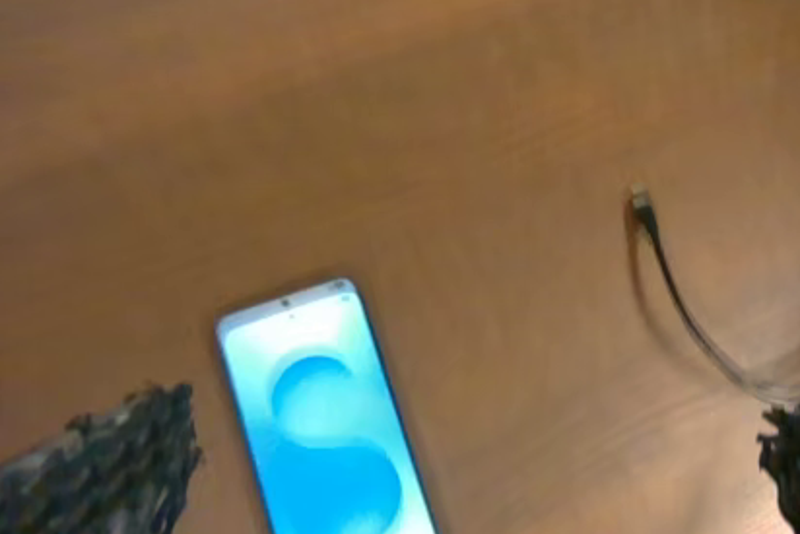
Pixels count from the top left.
How far does the hand need to go straight ahead to be even with the smartphone (inches)? Roughly is fine.
Around 7 inches.

Relative to where the hand is now, is the smartphone left or right?
Left.

